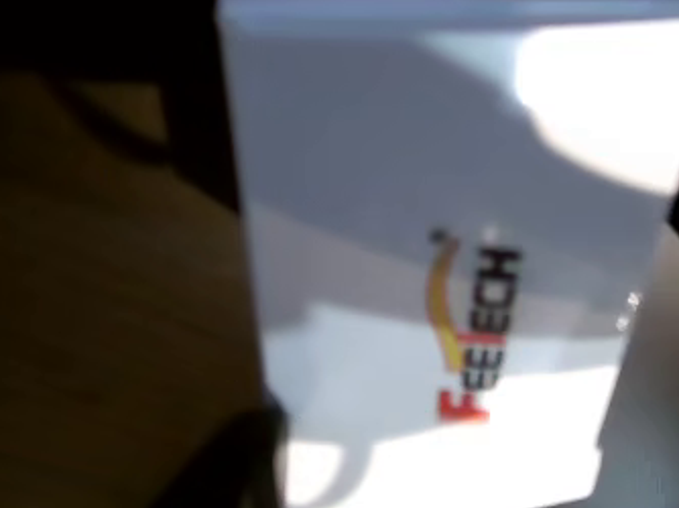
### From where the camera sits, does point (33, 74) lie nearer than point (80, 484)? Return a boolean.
true

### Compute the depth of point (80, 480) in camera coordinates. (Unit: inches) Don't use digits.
six inches

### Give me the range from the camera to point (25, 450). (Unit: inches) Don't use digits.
six inches

